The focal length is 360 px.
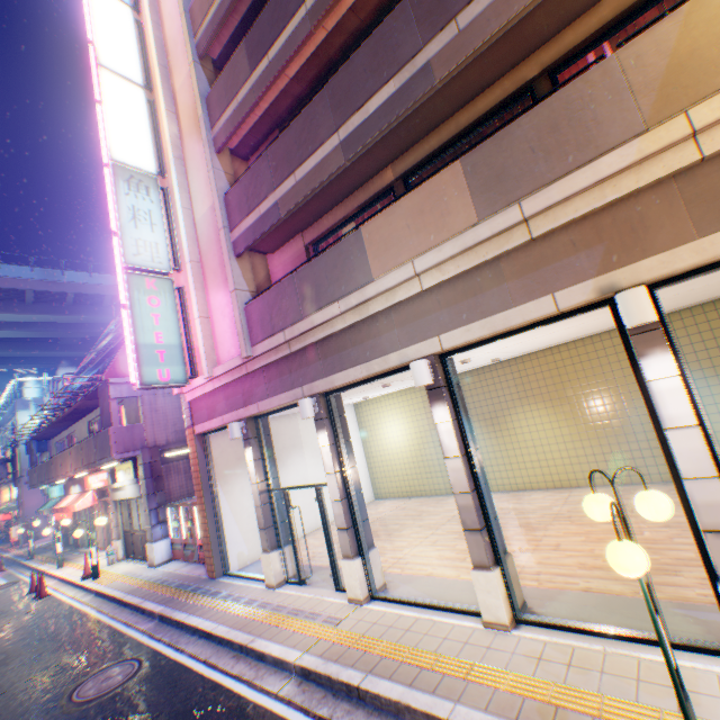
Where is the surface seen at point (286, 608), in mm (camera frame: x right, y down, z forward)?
(-1564, 5265, 7641)

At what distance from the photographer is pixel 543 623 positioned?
5.17 meters

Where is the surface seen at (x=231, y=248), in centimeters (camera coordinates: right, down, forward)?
(-334, -290, 933)

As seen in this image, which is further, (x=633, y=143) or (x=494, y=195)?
(x=494, y=195)

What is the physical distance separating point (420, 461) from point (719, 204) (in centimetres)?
1241

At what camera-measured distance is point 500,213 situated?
199 inches

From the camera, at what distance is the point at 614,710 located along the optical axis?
3.67m

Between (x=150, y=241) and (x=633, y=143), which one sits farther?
(x=150, y=241)

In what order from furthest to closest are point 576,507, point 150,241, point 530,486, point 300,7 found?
point 530,486 → point 150,241 → point 576,507 → point 300,7

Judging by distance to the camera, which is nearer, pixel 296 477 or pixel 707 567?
pixel 707 567

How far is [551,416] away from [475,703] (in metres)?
9.13

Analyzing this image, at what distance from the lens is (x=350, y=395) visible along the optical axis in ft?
40.5

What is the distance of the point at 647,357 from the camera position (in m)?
4.24

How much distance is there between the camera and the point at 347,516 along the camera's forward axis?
7.39m

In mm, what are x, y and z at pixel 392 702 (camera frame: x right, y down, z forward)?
(404, 4312, 4531)

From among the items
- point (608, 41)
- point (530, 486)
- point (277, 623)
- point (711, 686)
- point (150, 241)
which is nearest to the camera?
point (711, 686)

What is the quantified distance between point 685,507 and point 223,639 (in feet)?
26.4

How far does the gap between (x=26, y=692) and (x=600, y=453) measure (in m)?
14.8

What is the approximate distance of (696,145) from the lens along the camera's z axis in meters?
3.83

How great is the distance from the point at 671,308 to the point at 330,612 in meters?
10.7

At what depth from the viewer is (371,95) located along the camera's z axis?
21.1ft

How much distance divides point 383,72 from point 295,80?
381 cm

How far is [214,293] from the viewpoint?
10336 millimetres
